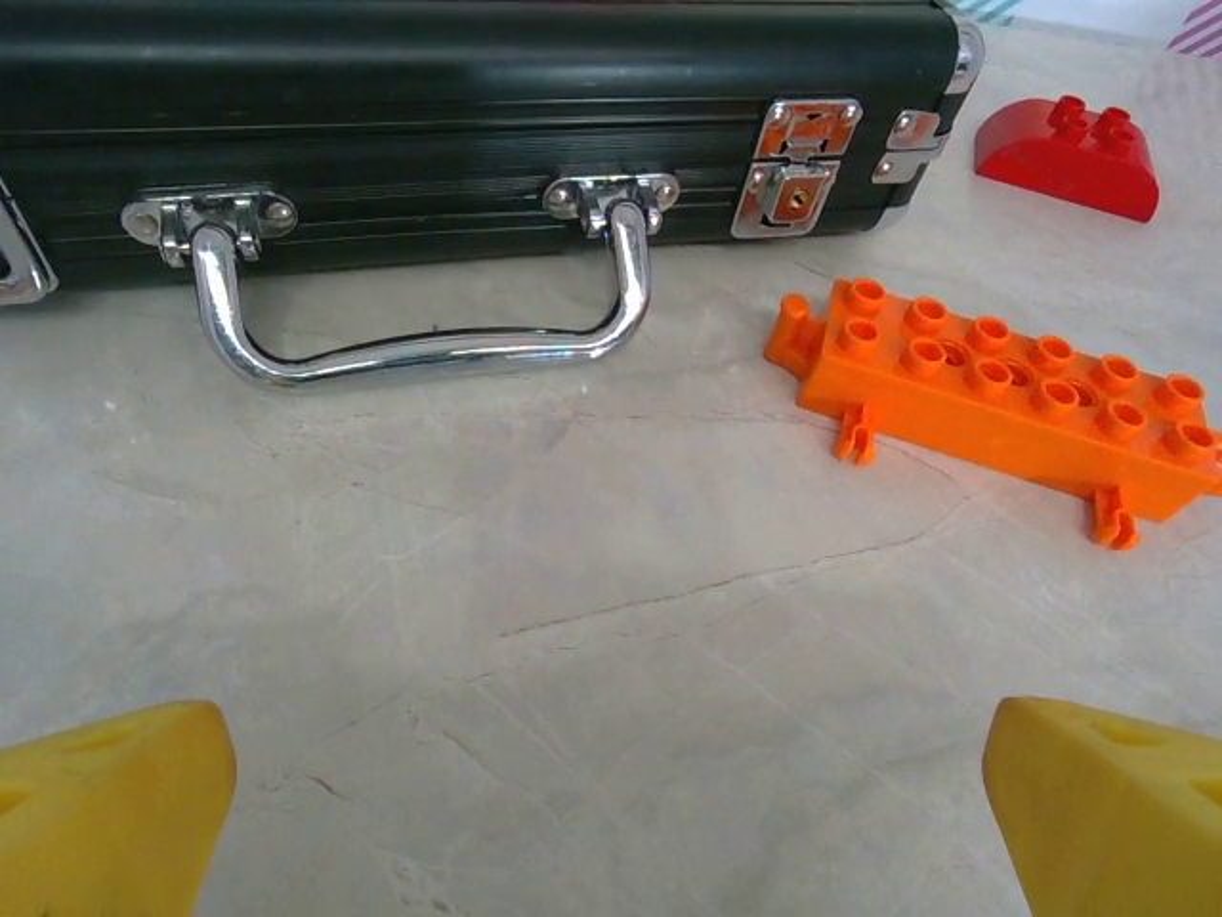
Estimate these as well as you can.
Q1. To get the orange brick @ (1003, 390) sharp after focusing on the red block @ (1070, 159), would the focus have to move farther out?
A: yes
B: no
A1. B

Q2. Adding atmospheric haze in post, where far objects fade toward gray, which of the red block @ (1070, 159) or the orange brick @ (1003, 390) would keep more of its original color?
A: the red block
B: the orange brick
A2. B

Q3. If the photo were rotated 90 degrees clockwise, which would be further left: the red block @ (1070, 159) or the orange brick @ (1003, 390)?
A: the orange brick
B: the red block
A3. A

